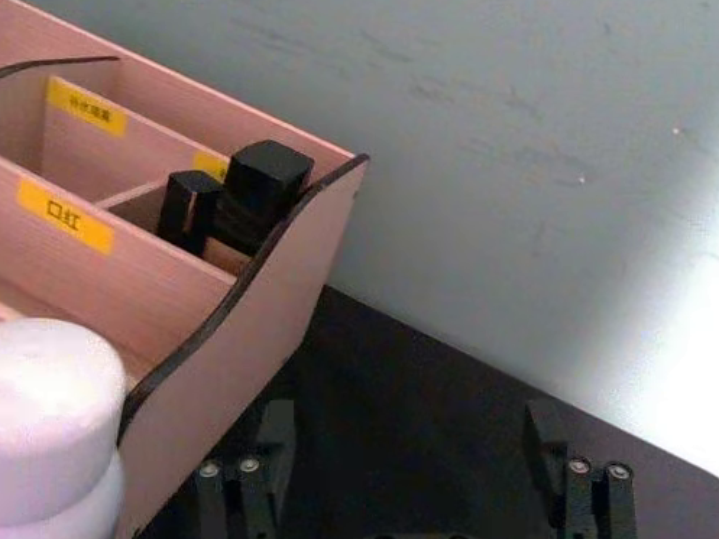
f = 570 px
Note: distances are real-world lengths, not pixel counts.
[request] What distance separates point (226,348) from point (420,379)?
[reply] Roughly 184 millimetres.
[request] Determine whether point (226,348) is positioned farther from the camera than point (572,130). Yes or no?
[reply] no
[request] Tell me how much more distant point (197,110) is than point (12,512).
[reply] Looks like 222 millimetres.
[request] How much is the distance from point (197,110) to point (585,309)?
[reply] Looks like 297 millimetres.
[request] How far away does point (420,379) sit from the point where this was shot?
[reply] The depth is 390 millimetres.
[request] Can you estimate how far point (373,74) is from point (12,512)?
[reply] 341 millimetres
[request] Find the distance between point (585,309) and the camera.
[reply] The camera is 409 millimetres from point (585,309).
